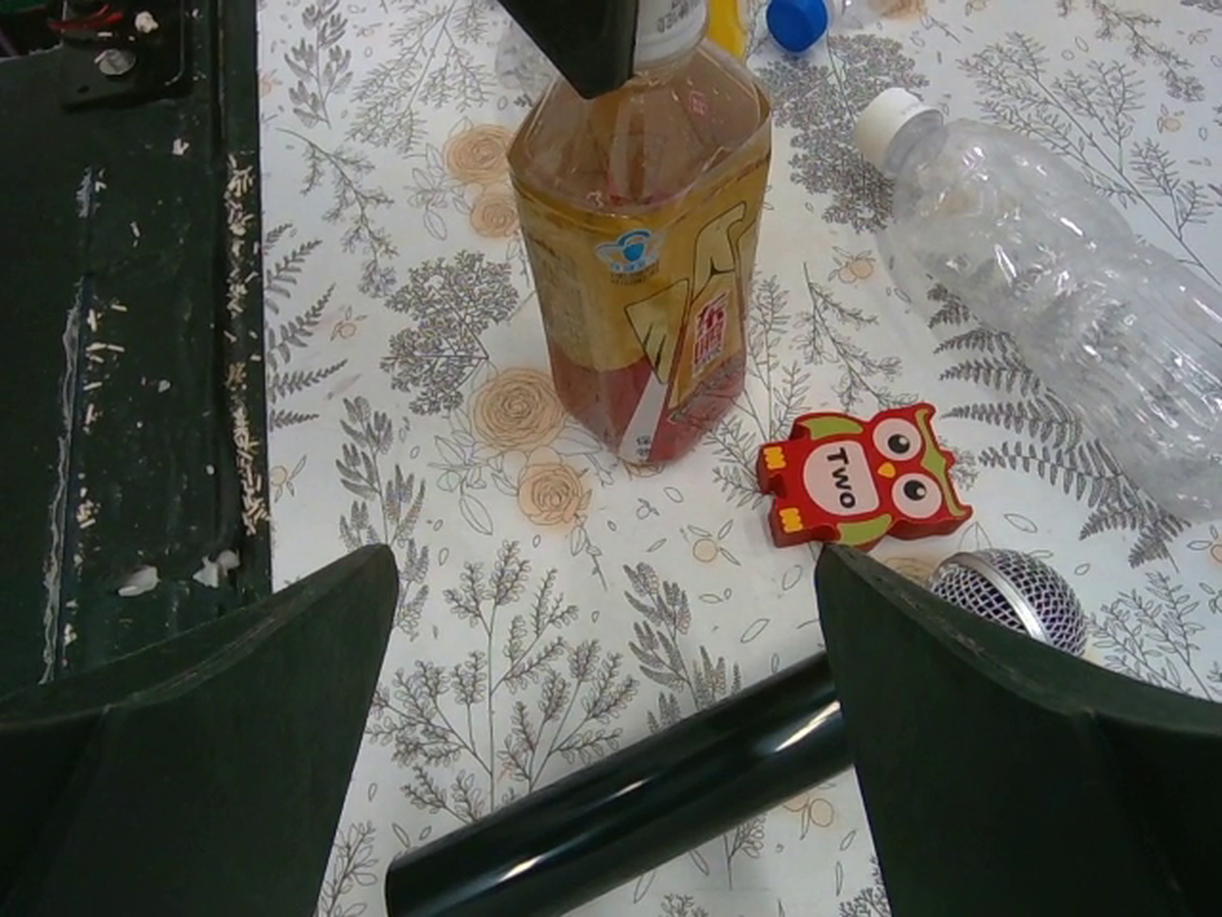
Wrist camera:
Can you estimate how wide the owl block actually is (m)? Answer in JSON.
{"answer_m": 0.07}
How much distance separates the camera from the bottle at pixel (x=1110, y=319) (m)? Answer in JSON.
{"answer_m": 0.26}
